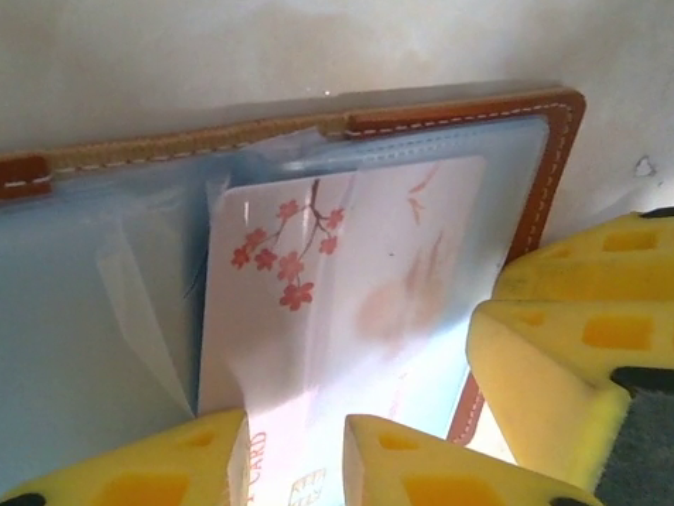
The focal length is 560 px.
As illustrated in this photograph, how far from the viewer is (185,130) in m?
0.074

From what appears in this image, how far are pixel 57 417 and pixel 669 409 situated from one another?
0.087 meters

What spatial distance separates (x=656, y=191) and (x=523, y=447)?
0.094 m

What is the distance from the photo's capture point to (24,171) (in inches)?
2.47

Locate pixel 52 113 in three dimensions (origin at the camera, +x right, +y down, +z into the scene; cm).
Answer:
(-3.4, -1.7, 6.3)

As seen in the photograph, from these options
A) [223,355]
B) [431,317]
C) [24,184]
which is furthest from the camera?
[431,317]

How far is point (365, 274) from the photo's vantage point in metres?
0.095

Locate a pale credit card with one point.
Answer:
(331, 260)

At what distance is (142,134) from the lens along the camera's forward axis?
70mm

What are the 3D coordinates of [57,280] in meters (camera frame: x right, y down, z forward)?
(-0.037, 0.004, 0.070)

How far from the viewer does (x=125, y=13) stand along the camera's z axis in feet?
0.202

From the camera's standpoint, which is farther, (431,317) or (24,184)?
(431,317)

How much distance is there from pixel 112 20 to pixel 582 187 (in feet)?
0.377

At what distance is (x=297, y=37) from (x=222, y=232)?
0.029 m

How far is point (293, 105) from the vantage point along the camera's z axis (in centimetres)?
8.1

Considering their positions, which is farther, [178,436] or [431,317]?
[431,317]

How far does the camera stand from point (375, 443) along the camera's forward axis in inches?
3.14

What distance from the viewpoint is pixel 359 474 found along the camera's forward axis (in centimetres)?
7.6
